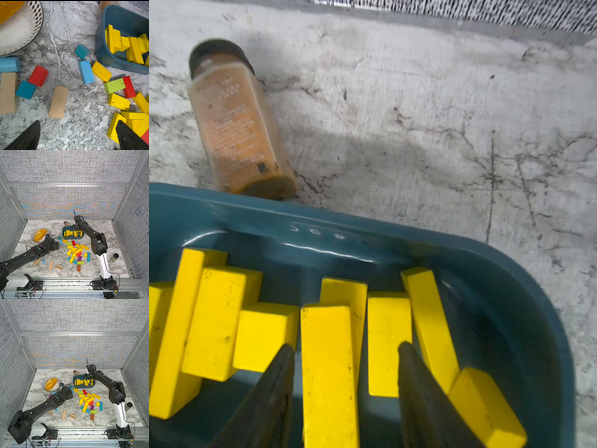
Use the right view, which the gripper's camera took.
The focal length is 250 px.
Please check if the fingers are aligned to the yellow bar near column 327, row 368 within 2 cm. No.
how far do the fingers have to go forward to get to the yellow bar near column 327, row 368
I need it in centimeters. Roughly 2.2 cm.
